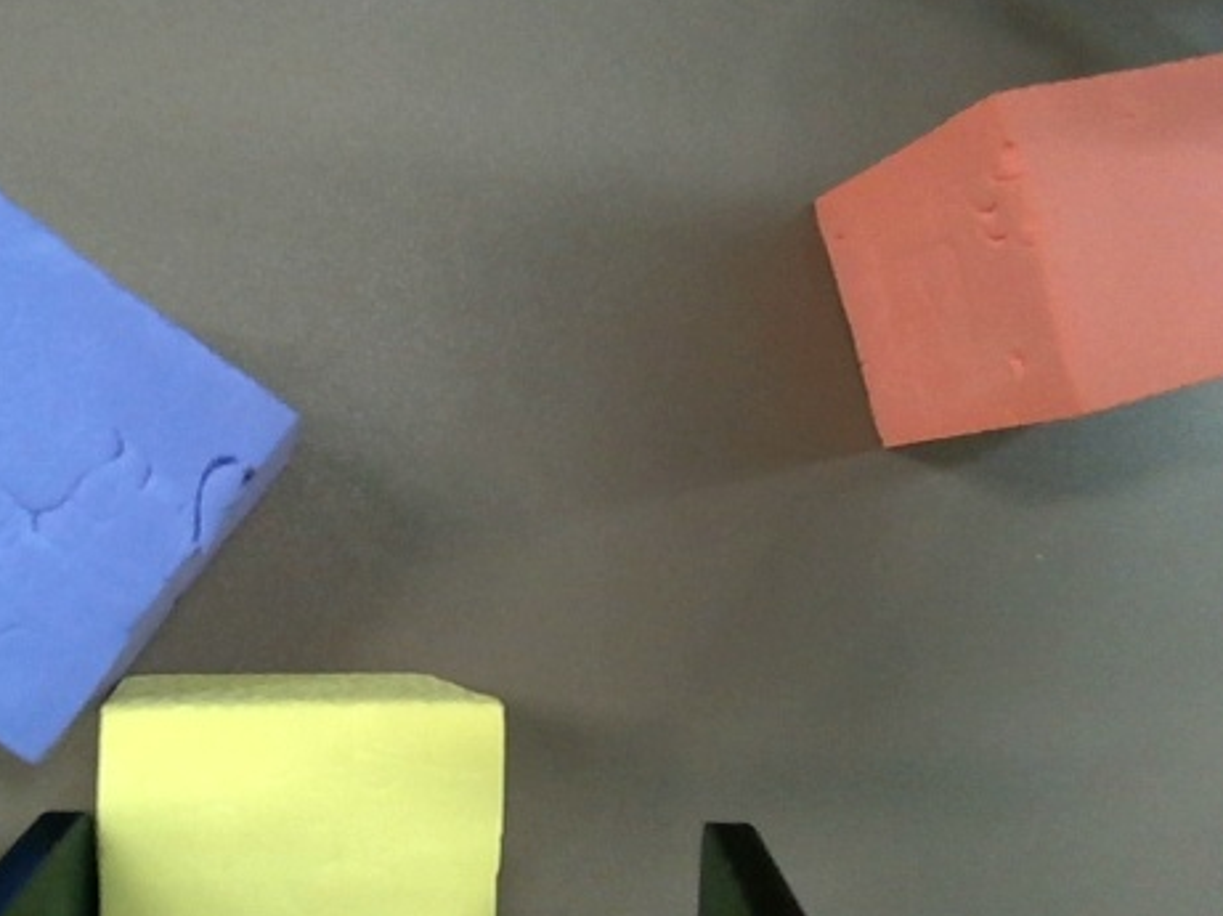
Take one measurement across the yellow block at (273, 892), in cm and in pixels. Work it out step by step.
Physical span ≈ 5.5 cm
Edge pixels: (102, 890), (495, 896)
Span in pixels = √((495 - 102)² + (896 - 890)²) = 393 px
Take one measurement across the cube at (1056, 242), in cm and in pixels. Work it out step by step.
Physical span ≈ 6.0 cm
Edge pixels: (1016, 92), (1100, 407)
Span in pixels = √((1100 - 1016)² + (407 - 92)²) = 326 px
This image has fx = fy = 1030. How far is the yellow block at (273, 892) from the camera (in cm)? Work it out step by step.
Distance from the camera = focal length · physical span / span in pixels = 1030 · 5.5 / 393 = 14.4 cm
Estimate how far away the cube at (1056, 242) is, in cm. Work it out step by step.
Distance from the camera = focal length · physical span / span in pixels = 1030 · 6.0 / 326 = 19.0 cm
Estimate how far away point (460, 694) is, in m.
0.168
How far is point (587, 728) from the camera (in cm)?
21.9
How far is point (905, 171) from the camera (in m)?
0.212
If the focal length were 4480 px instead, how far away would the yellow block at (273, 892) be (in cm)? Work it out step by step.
Distance from the camera = focal length · physical span / span in pixels = 4480 · 5.5 / 393 = 62.7 cm
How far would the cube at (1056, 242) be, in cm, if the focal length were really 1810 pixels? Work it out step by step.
Distance from the camera = focal length · physical span / span in pixels = 1810 · 6.0 / 326 = 33.3 cm
